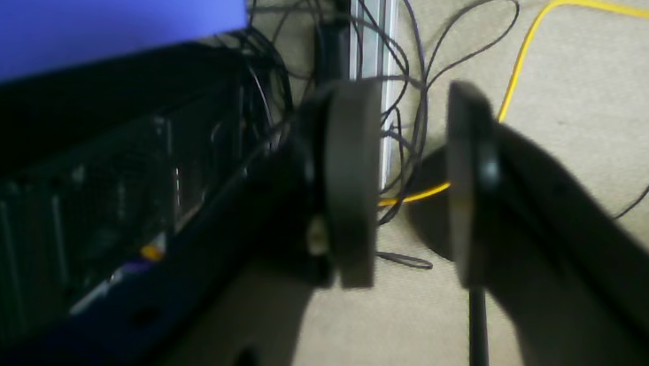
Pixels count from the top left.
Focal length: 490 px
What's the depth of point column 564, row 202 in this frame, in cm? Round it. 7 cm.
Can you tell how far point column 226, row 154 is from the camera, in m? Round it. 0.73 m.
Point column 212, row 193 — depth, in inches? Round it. 28 in.
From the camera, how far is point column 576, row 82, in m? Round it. 0.67 m.
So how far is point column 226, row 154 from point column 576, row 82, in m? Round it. 0.53 m.
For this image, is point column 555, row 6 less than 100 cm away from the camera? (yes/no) Yes.
